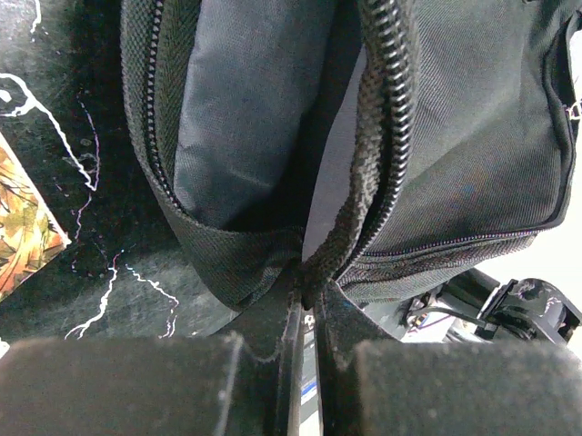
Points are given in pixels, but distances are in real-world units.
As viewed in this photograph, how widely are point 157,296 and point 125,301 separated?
1.4 centimetres

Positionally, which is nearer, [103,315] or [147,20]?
[147,20]

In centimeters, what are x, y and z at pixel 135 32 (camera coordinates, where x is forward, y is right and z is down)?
(10.0, -3.8, -4.6)

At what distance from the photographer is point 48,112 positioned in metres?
0.102

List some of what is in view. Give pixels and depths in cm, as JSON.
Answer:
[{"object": "student bag", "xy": [481, 154], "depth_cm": 23.2}]

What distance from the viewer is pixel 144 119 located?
0.370ft

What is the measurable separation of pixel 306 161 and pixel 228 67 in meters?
0.051

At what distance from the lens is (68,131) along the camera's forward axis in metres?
0.107

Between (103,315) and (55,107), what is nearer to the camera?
(55,107)

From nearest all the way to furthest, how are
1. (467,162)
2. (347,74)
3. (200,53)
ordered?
(200,53) < (347,74) < (467,162)

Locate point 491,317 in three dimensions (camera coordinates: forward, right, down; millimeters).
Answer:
(436, 231, 115)

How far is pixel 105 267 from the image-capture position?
0.136 metres

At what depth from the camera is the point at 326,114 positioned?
0.150 metres

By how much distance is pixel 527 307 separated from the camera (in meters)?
0.415

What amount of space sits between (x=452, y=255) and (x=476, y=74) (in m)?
0.102

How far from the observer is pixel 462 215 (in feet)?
0.711

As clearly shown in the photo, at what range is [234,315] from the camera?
0.204 m

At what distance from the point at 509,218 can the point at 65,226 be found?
22.1 cm
